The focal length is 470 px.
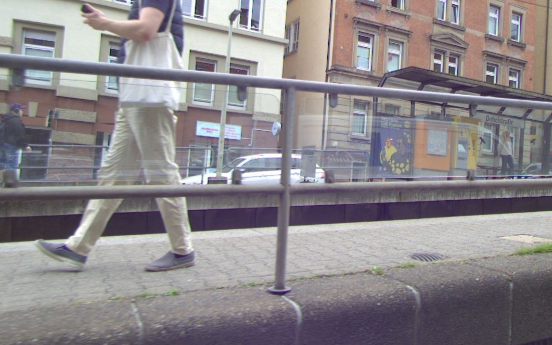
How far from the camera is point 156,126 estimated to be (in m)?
2.47

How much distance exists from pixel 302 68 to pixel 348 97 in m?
4.10

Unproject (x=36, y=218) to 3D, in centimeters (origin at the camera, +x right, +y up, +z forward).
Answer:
(-450, -82, 935)

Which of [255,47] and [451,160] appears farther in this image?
[255,47]

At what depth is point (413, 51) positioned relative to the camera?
25.1 m

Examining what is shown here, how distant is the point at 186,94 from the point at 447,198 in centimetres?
1234

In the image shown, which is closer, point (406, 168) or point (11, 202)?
point (11, 202)

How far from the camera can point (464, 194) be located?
41.7 feet

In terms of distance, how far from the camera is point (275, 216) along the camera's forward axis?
11224mm

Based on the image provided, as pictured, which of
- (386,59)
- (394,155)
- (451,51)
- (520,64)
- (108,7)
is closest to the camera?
(108,7)

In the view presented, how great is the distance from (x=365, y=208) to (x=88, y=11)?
34.5 feet

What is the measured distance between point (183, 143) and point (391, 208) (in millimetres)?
10818

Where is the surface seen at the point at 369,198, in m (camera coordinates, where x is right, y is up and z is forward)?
(2.31, -0.62, 11.53)

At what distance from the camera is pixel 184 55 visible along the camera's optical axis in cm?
244

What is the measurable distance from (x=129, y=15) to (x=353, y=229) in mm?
8730

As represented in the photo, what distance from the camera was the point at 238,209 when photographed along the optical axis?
10900mm

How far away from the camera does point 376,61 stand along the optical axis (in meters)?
24.2

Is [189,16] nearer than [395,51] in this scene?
Yes

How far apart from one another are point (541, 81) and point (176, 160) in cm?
3480

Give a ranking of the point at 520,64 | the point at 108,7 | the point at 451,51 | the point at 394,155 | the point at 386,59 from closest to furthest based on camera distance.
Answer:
the point at 108,7 < the point at 394,155 < the point at 386,59 < the point at 451,51 < the point at 520,64

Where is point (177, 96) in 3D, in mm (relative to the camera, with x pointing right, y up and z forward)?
(-490, 367, 2416)

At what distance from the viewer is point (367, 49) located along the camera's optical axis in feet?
79.4

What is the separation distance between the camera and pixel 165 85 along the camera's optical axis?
225 cm
